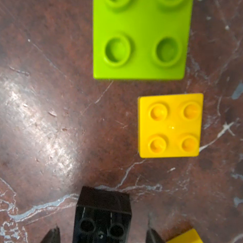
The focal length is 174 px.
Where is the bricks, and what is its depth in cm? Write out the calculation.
Location: (169, 124)
Endpoints: (138, 126), (201, 125)
Size in pixels = sqrt((201 - 138)^2 + (126 - 125)^2) = 63 px
True size: about 3.3 cm
Depth = focal length * true size / size in pixels = 174 * 3.3 / 63 = 9.1 cm
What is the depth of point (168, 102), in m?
0.091
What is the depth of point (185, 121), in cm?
9.0
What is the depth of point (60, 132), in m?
0.107
